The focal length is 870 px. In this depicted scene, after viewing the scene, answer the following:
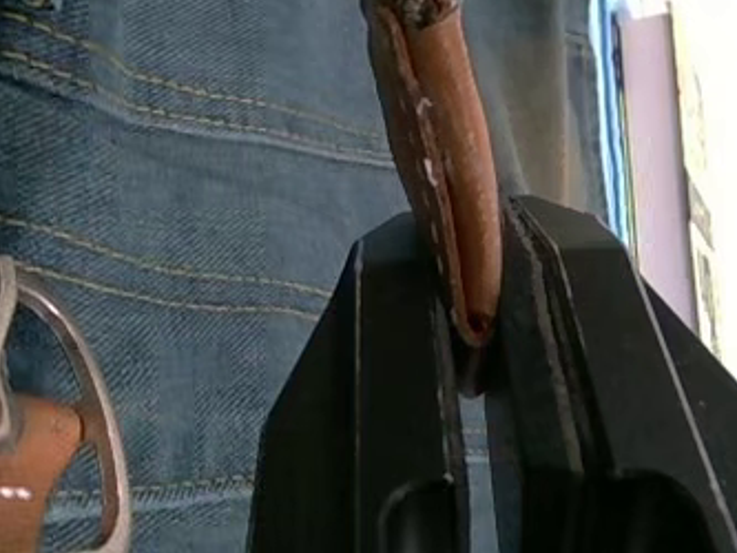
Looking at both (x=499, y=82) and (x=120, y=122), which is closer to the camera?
(x=120, y=122)

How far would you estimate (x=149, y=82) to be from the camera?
16.7 cm

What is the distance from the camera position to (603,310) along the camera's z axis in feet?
0.224

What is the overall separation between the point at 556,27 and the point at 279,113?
6.49 inches

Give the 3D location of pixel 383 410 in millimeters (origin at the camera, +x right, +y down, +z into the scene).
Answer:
(1, 10, 65)

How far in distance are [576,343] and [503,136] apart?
25.9cm

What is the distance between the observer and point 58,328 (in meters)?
0.126

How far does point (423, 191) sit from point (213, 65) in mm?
127

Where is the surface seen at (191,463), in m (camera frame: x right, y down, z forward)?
(-0.032, 0.034, 0.160)

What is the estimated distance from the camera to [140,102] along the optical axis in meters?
0.163

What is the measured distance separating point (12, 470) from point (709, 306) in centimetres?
45.5

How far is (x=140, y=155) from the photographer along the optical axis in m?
0.161

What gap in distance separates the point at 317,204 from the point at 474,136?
145mm

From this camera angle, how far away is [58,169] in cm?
14.0

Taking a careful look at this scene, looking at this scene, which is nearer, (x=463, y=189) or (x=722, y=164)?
(x=463, y=189)

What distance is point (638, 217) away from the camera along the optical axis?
0.488m

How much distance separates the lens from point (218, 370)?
17.1cm

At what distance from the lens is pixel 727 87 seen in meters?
0.637

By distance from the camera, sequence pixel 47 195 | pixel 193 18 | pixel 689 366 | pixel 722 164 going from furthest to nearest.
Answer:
1. pixel 722 164
2. pixel 193 18
3. pixel 47 195
4. pixel 689 366

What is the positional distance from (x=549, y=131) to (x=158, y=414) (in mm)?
219

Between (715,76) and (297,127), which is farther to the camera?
(715,76)

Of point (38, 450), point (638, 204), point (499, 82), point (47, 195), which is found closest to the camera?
point (38, 450)

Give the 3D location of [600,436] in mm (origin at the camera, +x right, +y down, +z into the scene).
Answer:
(16, 11, 61)
